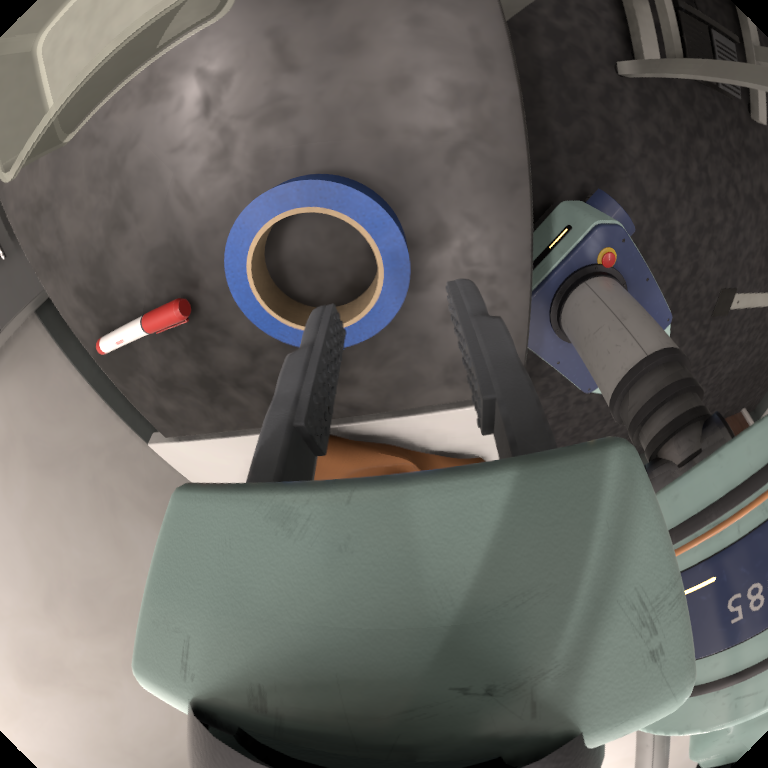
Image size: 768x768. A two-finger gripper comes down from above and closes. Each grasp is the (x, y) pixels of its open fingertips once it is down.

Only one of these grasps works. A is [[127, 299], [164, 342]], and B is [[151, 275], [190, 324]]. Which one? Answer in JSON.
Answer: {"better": "A", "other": "off_balance"}

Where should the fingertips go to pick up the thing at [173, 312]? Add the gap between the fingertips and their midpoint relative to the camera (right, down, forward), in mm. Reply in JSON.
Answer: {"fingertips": [[127, 308], [149, 340]], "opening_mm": 37, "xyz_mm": [-216, -52, 212]}

